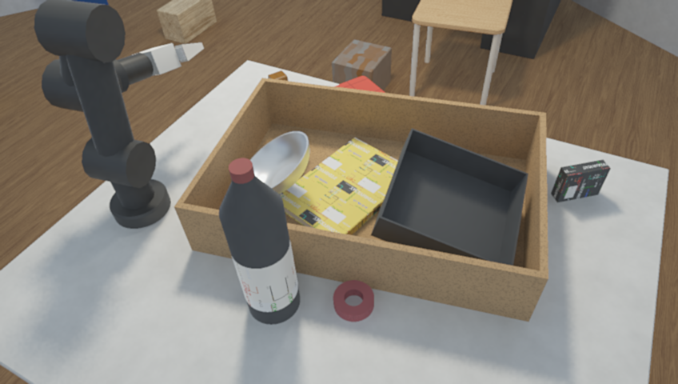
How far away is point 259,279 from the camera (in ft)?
2.344

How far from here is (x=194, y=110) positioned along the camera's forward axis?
1230 millimetres

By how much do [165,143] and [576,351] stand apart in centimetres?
92.6

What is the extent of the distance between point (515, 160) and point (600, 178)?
170 mm

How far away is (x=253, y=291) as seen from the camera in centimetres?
74.1

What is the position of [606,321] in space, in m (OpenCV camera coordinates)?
(0.425, 0.205, 0.786)

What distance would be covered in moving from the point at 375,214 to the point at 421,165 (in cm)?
13.0

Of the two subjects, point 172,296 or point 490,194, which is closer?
point 172,296

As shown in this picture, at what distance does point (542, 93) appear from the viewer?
2694 millimetres

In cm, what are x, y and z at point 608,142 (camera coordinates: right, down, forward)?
(130.4, -23.8, 239.0)

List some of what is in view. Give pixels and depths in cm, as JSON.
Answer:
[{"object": "bin", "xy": [452, 202], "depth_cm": 90.8}, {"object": "book", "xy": [341, 190], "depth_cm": 98.4}, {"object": "bottle", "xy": [260, 245], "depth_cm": 66.0}]

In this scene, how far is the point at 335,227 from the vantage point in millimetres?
917

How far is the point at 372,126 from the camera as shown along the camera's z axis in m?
1.097

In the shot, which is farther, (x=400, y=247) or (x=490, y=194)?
(x=490, y=194)

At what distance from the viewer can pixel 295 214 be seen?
0.944 meters

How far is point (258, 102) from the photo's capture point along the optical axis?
3.533ft

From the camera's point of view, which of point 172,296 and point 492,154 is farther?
point 492,154

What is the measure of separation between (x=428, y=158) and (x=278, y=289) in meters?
0.394
